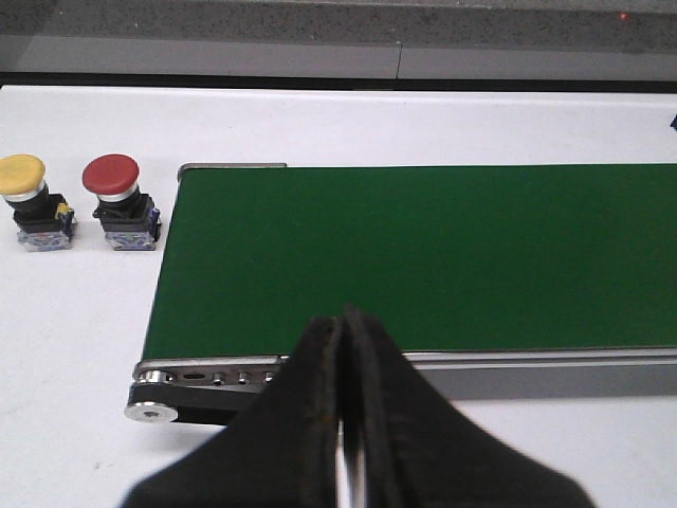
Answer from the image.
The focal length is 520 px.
Q1. how wide would u say the red button at column 111, row 174 is
Report lengths in inches. Return JSON.
A1. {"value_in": 1.5}

Q2. Guess how far the red button at column 111, row 174 is from the lens. Report lengths in inches. Return JSON.
A2. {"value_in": 14.4}

